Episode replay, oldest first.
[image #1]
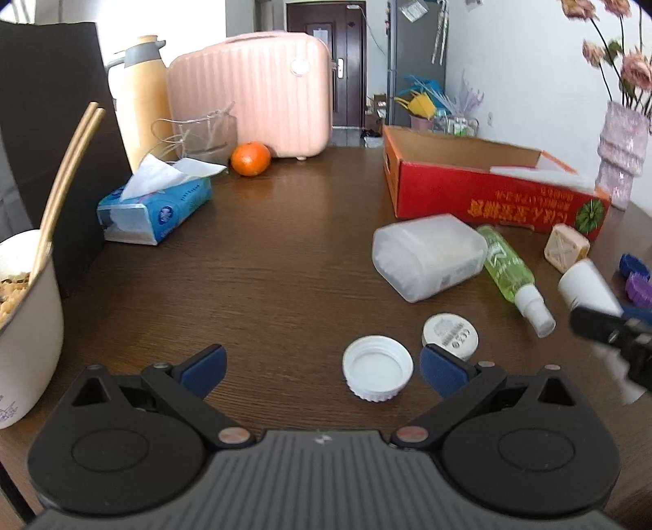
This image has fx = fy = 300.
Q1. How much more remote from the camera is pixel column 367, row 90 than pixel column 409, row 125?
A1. Compared with pixel column 409, row 125, pixel column 367, row 90 is farther from the lens by 1.32 m.

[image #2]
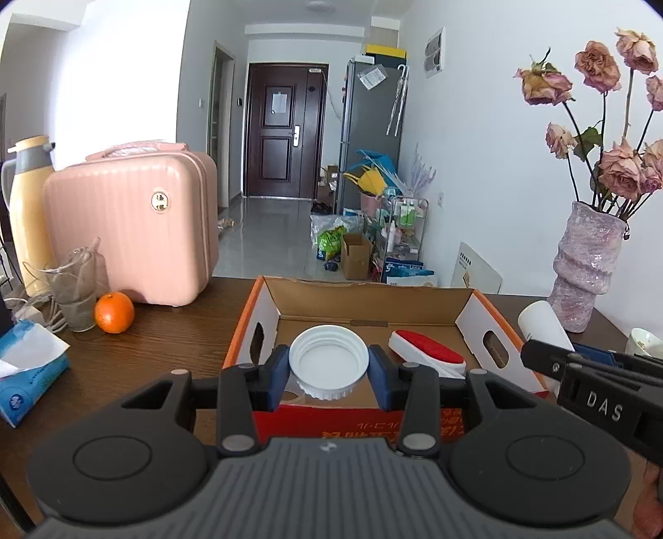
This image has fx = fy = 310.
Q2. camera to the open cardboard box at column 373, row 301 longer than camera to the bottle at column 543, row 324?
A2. Yes

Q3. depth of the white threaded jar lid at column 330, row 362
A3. The estimated depth of the white threaded jar lid at column 330, row 362 from the camera is 0.14 m.

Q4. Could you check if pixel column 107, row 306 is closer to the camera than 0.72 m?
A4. Yes

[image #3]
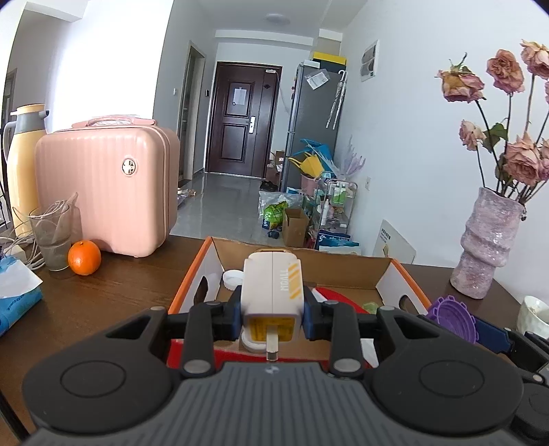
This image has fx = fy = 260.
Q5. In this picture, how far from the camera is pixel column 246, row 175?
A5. Pixel column 246, row 175 sits 4.74 m from the camera.

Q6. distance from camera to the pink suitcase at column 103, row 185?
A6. In camera coordinates, the pink suitcase at column 103, row 185 has a depth of 0.37 m.

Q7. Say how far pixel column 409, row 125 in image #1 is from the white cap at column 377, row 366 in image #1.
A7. The 3D distance between pixel column 409, row 125 in image #1 and the white cap at column 377, row 366 in image #1 comes to 3.04 m.

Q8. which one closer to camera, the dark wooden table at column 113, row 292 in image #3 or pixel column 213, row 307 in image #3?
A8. Comparing how far the dark wooden table at column 113, row 292 in image #3 and pixel column 213, row 307 in image #3 are from the camera, the nearer is pixel column 213, row 307 in image #3.

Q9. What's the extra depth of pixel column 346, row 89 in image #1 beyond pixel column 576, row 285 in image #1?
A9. The depth of pixel column 346, row 89 in image #1 exceeds that of pixel column 576, row 285 in image #1 by 3.93 m.

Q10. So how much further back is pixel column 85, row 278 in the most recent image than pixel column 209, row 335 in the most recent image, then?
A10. Pixel column 85, row 278 in the most recent image is farther from the camera than pixel column 209, row 335 in the most recent image by 0.27 m.

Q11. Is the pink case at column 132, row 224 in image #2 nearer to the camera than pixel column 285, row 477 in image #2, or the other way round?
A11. Of pixel column 285, row 477 in image #2 and the pink case at column 132, row 224 in image #2, the shallower in depth is pixel column 285, row 477 in image #2.

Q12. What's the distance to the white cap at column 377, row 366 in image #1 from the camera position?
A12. The estimated depth of the white cap at column 377, row 366 in image #1 from the camera is 0.17 m.

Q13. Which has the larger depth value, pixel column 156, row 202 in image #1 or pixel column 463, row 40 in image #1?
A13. Of pixel column 156, row 202 in image #1 and pixel column 463, row 40 in image #1, the one with the larger depth is pixel column 463, row 40 in image #1.

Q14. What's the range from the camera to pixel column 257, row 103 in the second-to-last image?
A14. Pixel column 257, row 103 in the second-to-last image sits 4.05 m from the camera.

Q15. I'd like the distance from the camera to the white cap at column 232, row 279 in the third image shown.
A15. The z-distance from the camera to the white cap at column 232, row 279 in the third image shown is 0.41 m.

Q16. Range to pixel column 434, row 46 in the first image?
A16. The picture puts pixel column 434, row 46 in the first image at a depth of 2.22 m.

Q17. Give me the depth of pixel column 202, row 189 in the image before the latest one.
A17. From where the picture was taken, pixel column 202, row 189 in the image before the latest one is about 0.42 m away.

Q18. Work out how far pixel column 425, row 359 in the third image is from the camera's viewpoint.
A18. The estimated depth of pixel column 425, row 359 in the third image from the camera is 0.06 m.

